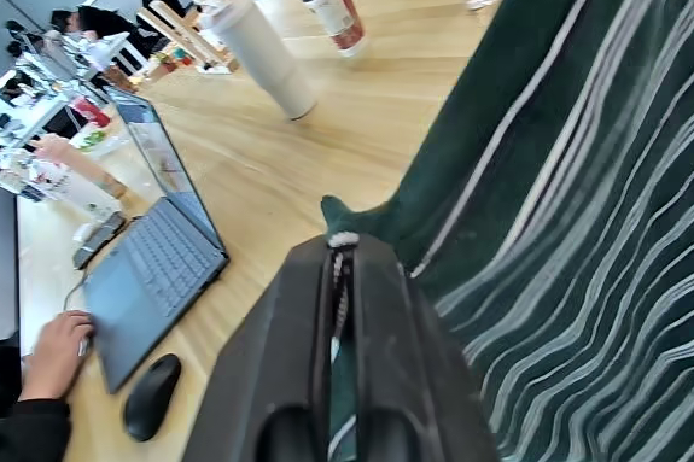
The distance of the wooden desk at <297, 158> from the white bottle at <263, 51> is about 6.9 in.
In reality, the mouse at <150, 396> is 2.0 in wide.
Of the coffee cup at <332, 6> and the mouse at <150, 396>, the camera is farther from the coffee cup.
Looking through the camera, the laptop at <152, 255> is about 25.2 in away.
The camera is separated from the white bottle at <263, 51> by 22.6 in.
